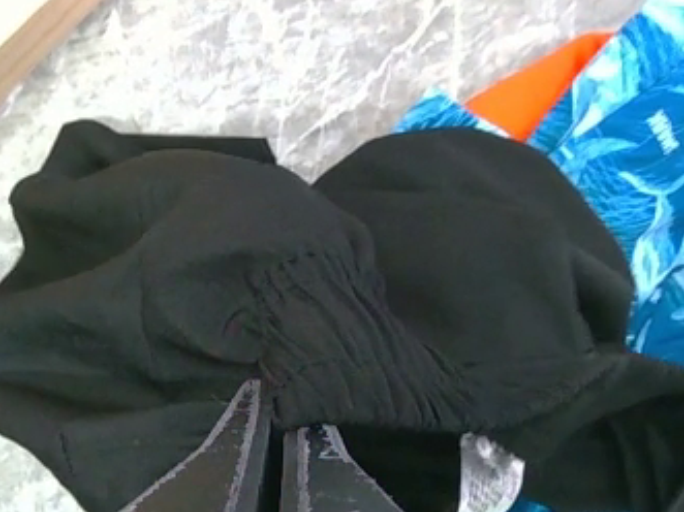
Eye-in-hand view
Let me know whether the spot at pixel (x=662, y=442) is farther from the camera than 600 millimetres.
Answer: no
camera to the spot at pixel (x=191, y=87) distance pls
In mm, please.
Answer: about 490 millimetres
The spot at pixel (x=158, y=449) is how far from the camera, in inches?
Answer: about 6.8 inches
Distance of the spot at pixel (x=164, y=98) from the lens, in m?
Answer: about 0.485 metres
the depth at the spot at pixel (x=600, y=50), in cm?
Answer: about 42.9 centimetres
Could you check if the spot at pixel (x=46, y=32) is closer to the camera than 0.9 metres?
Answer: yes
